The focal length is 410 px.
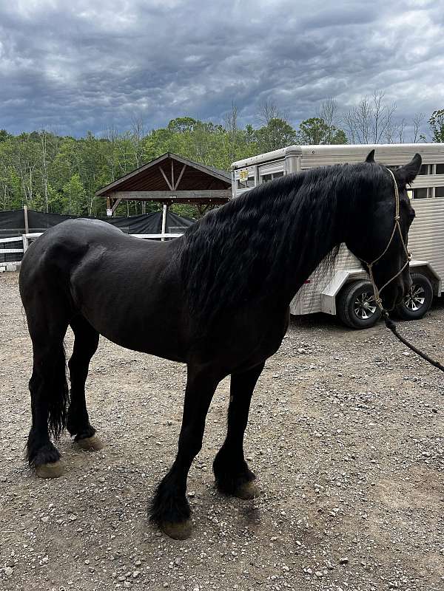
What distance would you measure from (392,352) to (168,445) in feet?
10.9

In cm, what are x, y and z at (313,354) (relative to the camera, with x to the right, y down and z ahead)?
(117, 76, 519)

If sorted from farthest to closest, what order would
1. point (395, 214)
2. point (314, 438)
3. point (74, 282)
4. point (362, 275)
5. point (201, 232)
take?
point (362, 275)
point (314, 438)
point (74, 282)
point (201, 232)
point (395, 214)

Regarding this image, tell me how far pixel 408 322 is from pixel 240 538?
206 inches

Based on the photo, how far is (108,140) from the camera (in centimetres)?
4469

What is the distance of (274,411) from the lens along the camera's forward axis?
3.71 metres

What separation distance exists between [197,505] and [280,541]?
542 mm

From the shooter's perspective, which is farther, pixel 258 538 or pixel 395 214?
pixel 258 538

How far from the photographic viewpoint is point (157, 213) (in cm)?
1410

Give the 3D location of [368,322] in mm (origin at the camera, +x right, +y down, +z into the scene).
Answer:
(2237, 413, 6215)

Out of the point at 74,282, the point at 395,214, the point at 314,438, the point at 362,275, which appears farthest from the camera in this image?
the point at 362,275

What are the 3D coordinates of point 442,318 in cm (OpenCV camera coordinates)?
(361, 38, 666)

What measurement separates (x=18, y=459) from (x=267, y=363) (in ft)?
9.41

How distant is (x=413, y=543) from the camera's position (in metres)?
2.15

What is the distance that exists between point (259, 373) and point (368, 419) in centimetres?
167

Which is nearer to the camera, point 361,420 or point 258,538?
point 258,538

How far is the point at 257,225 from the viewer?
1.94 meters

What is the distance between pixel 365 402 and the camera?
3.85m

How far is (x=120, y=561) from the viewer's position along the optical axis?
2033 mm

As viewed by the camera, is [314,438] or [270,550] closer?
[270,550]

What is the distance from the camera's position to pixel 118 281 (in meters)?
2.35

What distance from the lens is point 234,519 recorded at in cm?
234

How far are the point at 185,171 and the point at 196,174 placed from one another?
1.92 feet
